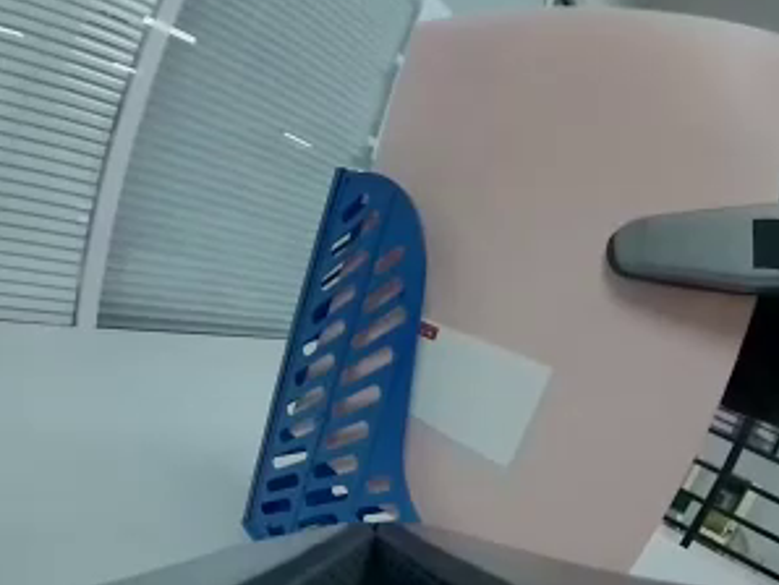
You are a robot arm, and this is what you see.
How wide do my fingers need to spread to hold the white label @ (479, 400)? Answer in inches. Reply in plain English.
The width across the white label @ (479, 400) works out to 2.6 inches.

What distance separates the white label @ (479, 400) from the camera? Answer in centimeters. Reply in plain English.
From where the picture was taken, the white label @ (479, 400) is about 19.8 centimeters away.

